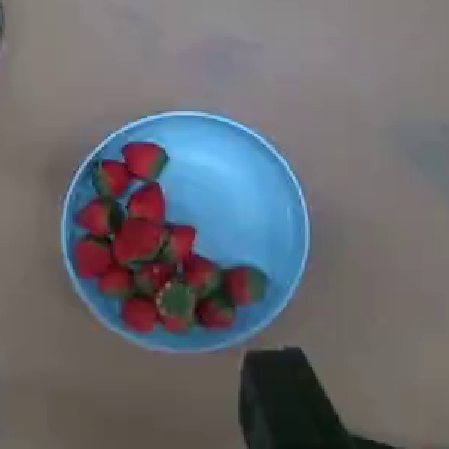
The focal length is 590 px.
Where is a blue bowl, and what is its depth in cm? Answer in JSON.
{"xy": [229, 185], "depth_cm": 48.7}
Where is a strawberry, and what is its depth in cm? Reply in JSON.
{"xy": [144, 156], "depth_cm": 46.1}
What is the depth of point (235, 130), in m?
0.46
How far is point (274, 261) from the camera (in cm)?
48.9
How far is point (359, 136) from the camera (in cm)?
48.0
